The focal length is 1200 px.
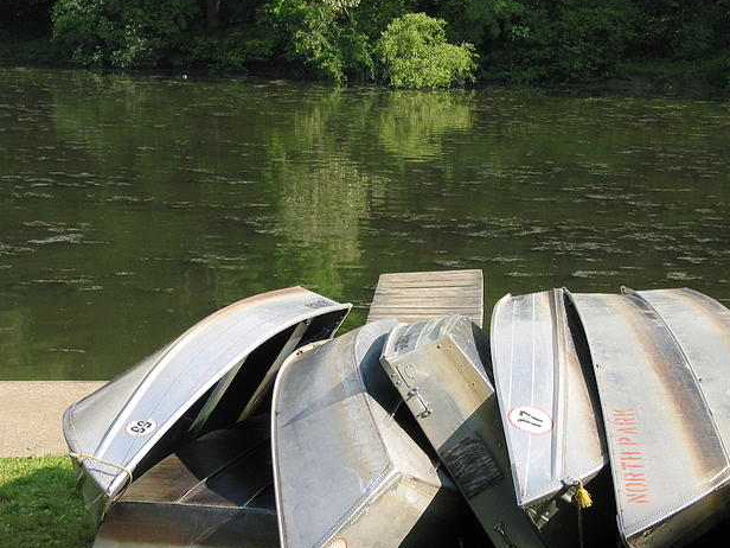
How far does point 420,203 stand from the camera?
19092 millimetres

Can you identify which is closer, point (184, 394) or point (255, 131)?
point (184, 394)

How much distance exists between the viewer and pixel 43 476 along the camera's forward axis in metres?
7.89

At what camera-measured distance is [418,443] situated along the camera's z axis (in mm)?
6351

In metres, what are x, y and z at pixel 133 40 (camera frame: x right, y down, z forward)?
(-7.71, -7.75, 40.29)

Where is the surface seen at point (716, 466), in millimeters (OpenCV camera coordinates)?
(1656, 907, 5582)

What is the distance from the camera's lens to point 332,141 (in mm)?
25364

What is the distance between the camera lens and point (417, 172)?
853 inches

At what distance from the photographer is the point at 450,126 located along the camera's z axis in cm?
2818

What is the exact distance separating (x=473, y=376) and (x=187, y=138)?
19.8 meters

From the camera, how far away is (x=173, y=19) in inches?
1638

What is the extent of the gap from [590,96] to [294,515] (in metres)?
31.0

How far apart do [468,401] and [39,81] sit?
32296mm

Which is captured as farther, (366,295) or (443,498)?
(366,295)

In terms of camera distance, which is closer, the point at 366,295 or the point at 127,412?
the point at 127,412

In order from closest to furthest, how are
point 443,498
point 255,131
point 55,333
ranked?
1. point 443,498
2. point 55,333
3. point 255,131

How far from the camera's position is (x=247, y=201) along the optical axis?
1915 centimetres

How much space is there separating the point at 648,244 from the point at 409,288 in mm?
7650

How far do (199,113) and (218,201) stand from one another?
35.8 ft

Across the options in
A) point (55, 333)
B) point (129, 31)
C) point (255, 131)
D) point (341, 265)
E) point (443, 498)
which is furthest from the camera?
point (129, 31)

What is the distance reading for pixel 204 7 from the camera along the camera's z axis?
143ft

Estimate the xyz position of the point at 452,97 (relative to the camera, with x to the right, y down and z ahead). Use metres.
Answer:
(2.54, -5.13, 34.94)

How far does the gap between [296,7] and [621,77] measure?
10.7 metres
